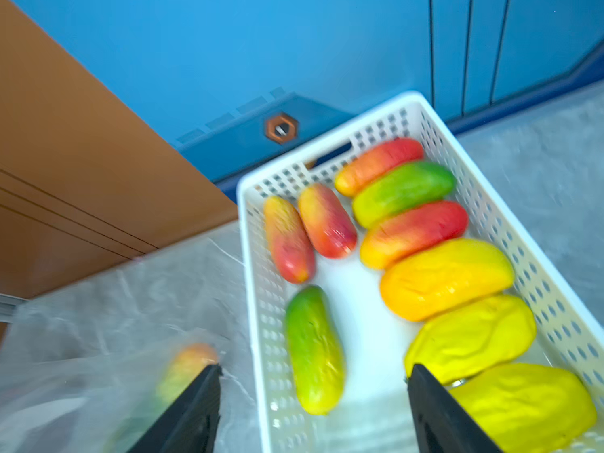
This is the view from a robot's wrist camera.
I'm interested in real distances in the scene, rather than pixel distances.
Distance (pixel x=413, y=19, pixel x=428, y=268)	233 millimeters
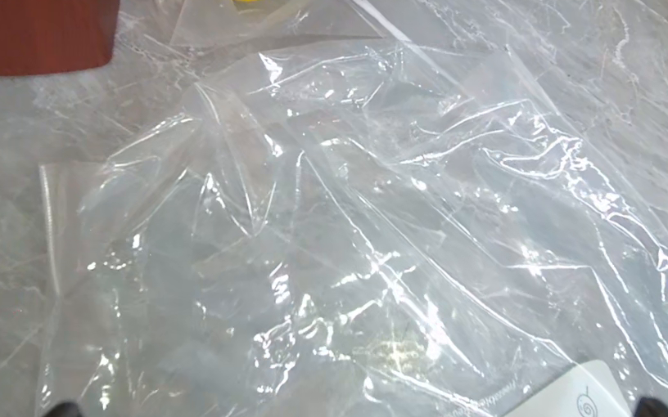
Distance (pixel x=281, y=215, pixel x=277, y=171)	19 millimeters
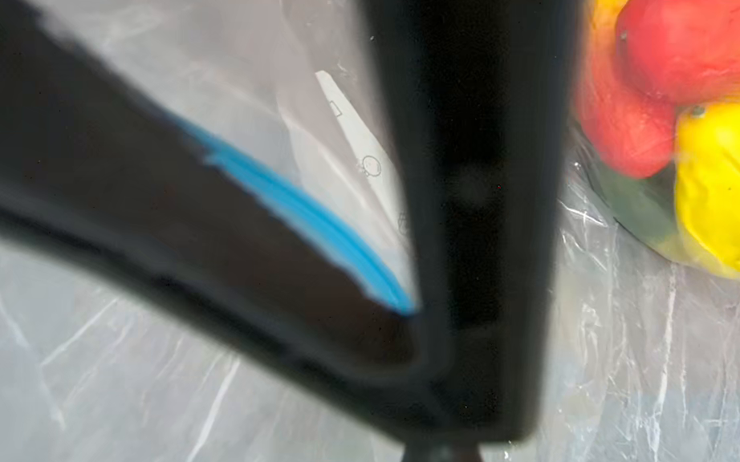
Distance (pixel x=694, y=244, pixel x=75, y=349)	307 millimeters
